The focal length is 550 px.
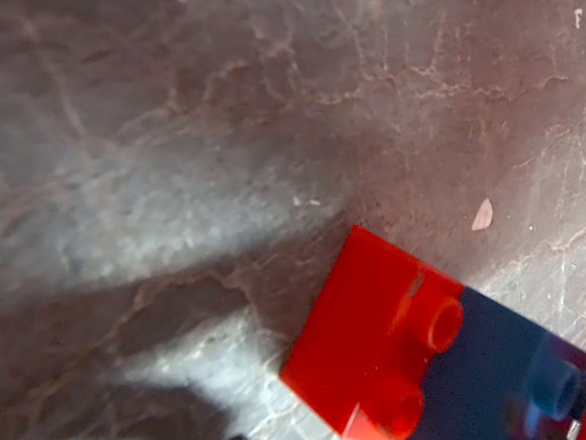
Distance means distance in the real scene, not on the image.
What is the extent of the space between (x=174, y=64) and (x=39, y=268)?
0.030 metres

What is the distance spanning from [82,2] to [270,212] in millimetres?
42

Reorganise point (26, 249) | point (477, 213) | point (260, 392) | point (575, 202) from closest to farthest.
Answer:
point (26, 249) < point (260, 392) < point (477, 213) < point (575, 202)

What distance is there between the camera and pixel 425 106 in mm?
113

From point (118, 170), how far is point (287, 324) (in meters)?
0.044

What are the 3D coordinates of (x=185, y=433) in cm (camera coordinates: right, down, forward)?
(-1.7, 3.3, 10.4)

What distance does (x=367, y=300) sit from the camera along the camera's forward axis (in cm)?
10.3

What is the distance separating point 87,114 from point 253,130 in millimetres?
25

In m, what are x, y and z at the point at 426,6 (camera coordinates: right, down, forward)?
(0.027, -0.040, 0.104)

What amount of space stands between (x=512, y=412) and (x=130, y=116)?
0.249ft

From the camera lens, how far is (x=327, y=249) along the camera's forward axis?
0.359 feet

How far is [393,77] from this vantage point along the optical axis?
105 mm

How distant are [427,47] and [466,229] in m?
0.049

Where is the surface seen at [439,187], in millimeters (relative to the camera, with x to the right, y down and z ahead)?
(34, -7, 125)

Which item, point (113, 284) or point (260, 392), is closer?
point (113, 284)

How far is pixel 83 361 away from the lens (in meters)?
0.088

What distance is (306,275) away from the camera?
0.108m

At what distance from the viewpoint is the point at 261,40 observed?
0.086 m

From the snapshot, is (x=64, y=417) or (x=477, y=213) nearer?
(x=64, y=417)

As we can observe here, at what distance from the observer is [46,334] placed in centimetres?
8.3

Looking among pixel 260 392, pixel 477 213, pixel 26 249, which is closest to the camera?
pixel 26 249

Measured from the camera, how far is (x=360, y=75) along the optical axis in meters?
0.100
